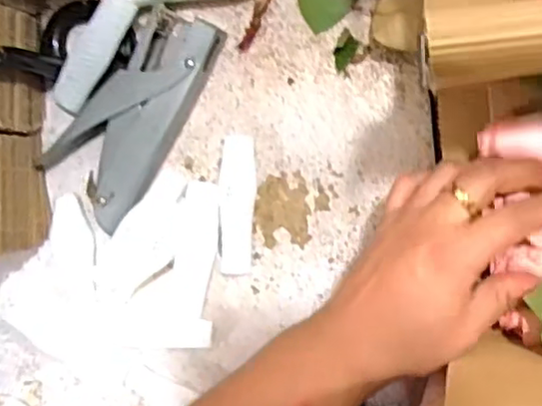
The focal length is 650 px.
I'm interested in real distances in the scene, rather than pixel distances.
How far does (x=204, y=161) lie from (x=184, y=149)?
1.6 cm

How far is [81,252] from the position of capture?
0.47 meters

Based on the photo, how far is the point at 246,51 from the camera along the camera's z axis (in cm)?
44.0

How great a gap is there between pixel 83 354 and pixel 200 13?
0.25 meters

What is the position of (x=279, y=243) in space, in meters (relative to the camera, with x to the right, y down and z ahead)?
(0.007, 0.027, 0.440)

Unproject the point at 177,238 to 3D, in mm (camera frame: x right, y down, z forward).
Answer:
(-62, 23, 446)

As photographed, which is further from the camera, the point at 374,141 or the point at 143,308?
the point at 143,308

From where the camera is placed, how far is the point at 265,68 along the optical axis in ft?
1.44

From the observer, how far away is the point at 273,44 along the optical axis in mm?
436

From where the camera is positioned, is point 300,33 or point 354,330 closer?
point 354,330

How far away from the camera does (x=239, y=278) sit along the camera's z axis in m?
0.45

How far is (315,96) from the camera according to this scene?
43.0cm

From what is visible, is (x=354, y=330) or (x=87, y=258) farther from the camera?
(x=87, y=258)

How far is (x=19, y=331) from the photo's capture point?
482 mm

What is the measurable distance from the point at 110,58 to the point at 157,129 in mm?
57

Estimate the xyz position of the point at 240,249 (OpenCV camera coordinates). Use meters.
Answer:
(-0.020, 0.031, 0.441)

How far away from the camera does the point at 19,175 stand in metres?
0.46

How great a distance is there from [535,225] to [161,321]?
0.27 meters

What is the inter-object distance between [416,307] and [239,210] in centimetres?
17.4

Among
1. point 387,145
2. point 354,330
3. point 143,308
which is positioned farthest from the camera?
point 143,308

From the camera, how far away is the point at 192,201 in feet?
1.45

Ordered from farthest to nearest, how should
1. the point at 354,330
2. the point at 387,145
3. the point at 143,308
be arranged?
the point at 143,308
the point at 387,145
the point at 354,330

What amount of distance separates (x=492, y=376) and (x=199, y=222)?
0.759ft
